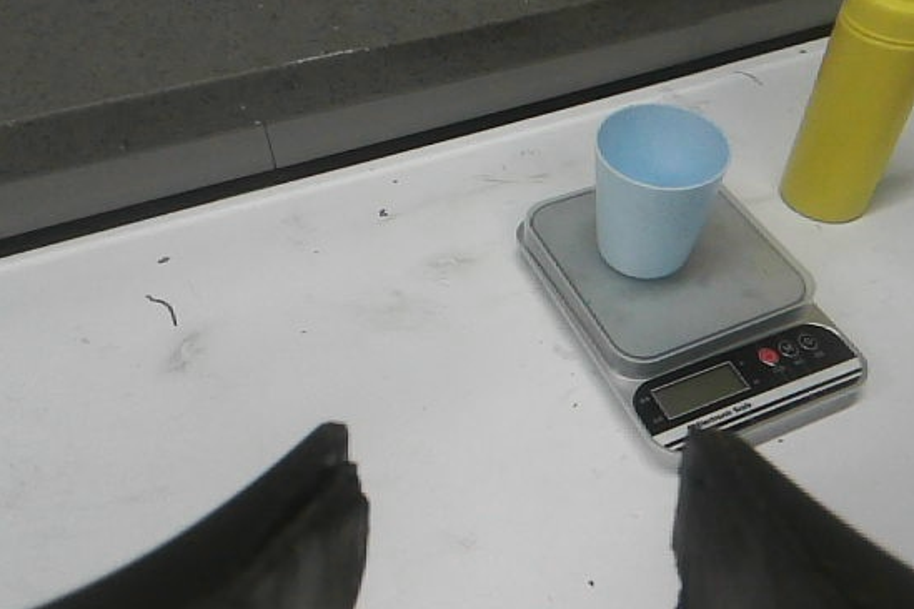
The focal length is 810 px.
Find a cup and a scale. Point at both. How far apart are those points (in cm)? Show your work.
Cup: pixel (660, 153), depth ≈ 47.9 cm
Scale: pixel (723, 345), depth ≈ 47.6 cm
Gap in the image plane ≈ 11.8 cm
Depth gap = 47.9 − 47.6 = 0.3 cm
Total distance = √(gap in the image plane² + depth gap²) = √(11.8² + 0.3²) = 11.8 cm
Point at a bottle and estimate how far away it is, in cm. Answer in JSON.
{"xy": [901, 4], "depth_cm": 47.4}
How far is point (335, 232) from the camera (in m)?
0.566
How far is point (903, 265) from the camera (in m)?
0.562
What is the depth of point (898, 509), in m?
0.436
